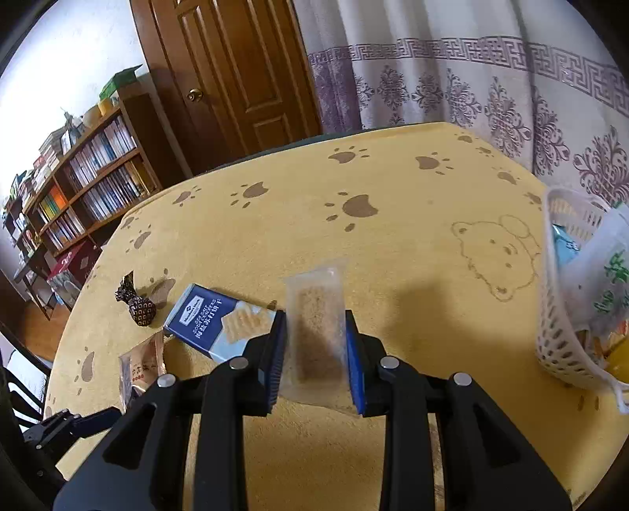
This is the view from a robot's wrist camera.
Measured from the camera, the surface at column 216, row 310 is 18.6 centimetres away.
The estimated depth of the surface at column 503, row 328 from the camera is 13.2 centimetres.
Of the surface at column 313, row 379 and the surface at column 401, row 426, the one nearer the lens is the surface at column 401, row 426.
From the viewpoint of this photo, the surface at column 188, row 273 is 25.2 centimetres away.
